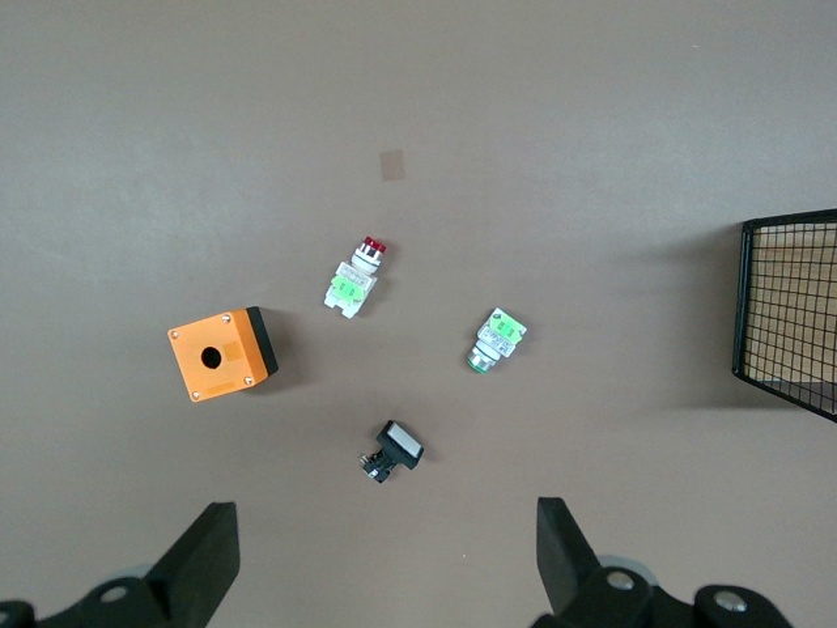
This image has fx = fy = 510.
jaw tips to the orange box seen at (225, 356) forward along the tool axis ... 332mm.
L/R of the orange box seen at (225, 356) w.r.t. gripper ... Left.
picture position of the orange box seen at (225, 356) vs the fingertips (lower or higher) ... Higher.
